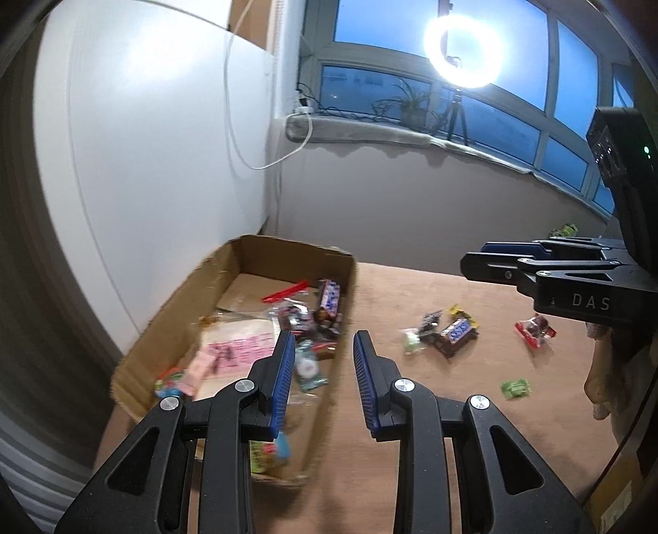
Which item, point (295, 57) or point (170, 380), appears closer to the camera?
point (170, 380)

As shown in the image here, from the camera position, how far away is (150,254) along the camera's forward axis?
25.4 cm

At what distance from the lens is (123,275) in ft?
0.683

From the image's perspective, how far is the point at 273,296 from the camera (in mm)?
278

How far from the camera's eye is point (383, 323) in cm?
30.5

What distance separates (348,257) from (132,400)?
0.925ft

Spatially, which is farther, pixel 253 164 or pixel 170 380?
pixel 253 164

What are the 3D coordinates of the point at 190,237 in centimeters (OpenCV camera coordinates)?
(-20.6, -5.5, 34.8)

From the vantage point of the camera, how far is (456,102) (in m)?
0.595

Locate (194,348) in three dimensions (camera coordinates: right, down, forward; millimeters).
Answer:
(-142, 82, 242)

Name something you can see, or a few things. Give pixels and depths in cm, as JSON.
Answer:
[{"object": "red packet", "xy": [535, 331], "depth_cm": 27.2}, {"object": "green candy", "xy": [515, 388], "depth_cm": 22.0}, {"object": "cardboard box", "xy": [193, 304], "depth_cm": 25.3}, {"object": "table", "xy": [374, 472], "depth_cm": 16.1}]

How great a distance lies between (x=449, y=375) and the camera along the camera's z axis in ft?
0.807

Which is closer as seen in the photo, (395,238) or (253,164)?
(253,164)

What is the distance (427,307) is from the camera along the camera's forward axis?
334mm

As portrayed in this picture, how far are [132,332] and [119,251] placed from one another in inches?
3.59

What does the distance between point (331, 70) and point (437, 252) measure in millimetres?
1139

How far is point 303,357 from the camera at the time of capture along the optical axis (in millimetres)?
235

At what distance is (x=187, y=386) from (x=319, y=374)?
12.6cm
